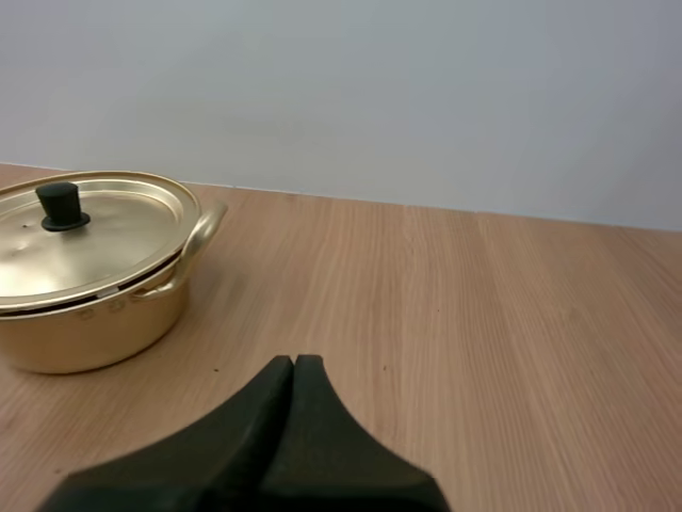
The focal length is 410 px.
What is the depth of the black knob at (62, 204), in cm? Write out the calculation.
True size ≈ 3.0 cm
Edges: (58, 183), (67, 230)
Size in the image = √((67 − 58)² + (230 − 183)²) = 48 px
Depth = focal length × true size ÷ size in the image = 410 × 3.0 ÷ 48 = 25.6 cm
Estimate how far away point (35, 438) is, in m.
0.226
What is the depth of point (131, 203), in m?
0.310
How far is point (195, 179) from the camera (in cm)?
50.1
